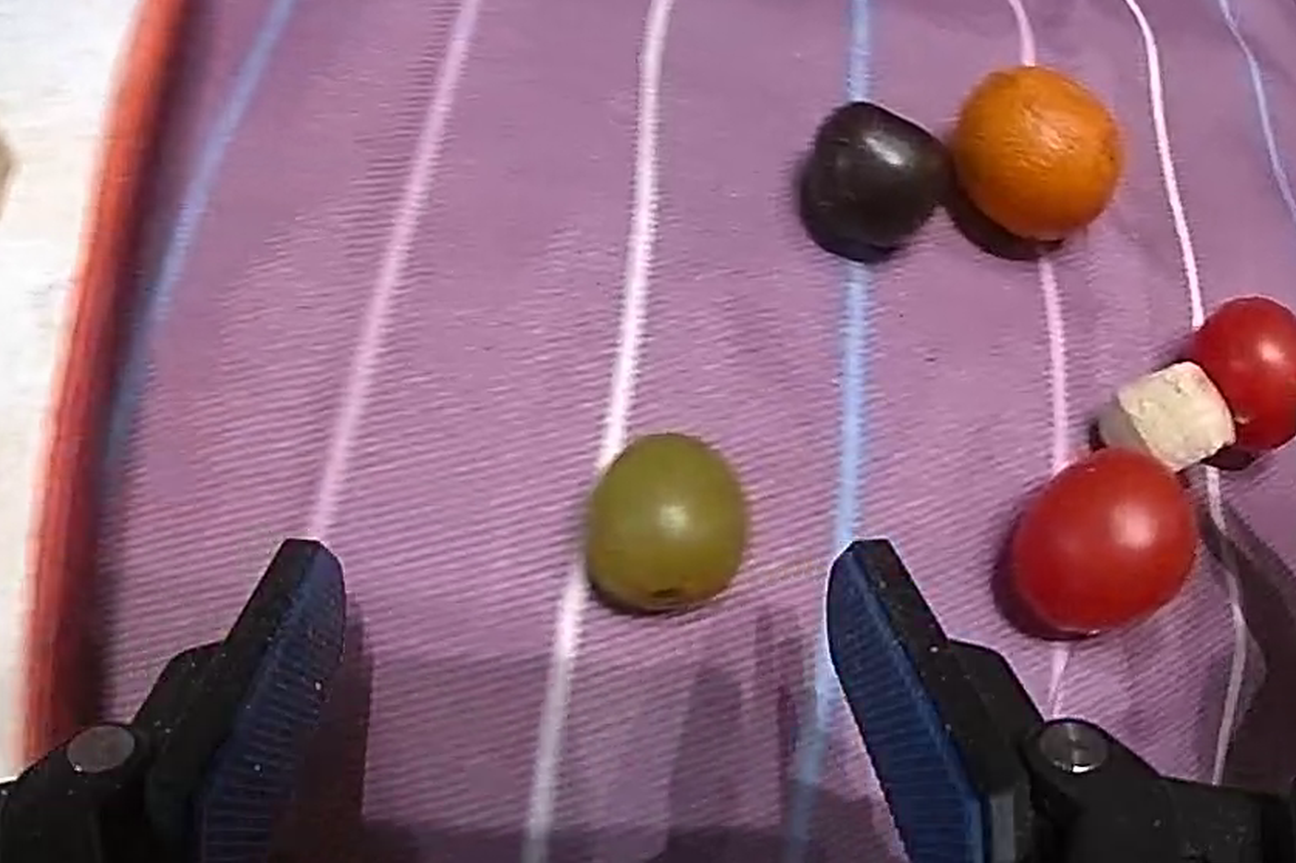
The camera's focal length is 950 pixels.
If the robot picked up the red-rimmed tray at (127,194) and carried it over to the green fruit at (664,521), would it move up or down in the image?
=> down
Please say whether the green fruit at (664,521) is too wide for gripper fingers that open to 0.5 inches. True or false?
=> true
one word, left or right: which side of the red-rimmed tray at (127,194) is the dark plum at (873,181) on in the picture?
=> right
Compared with the green fruit at (664,521), which side is the red-rimmed tray at (127,194) on in the image, left or right?
=> left
To reach the green fruit at (664,521), which vertical direction in the picture must the dark plum at (873,181) travel?
=> down
